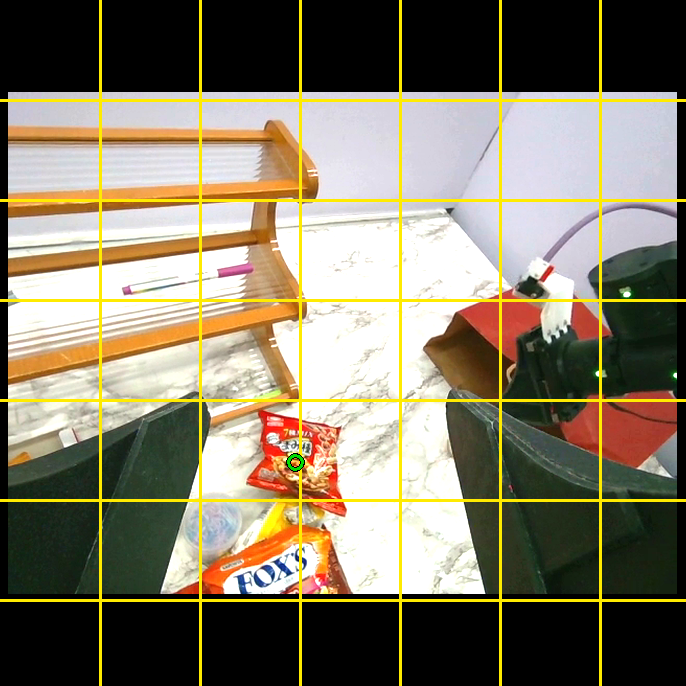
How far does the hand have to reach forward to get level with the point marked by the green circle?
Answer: 122 millimeters.
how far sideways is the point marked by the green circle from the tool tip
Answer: Left 50 millimeters.
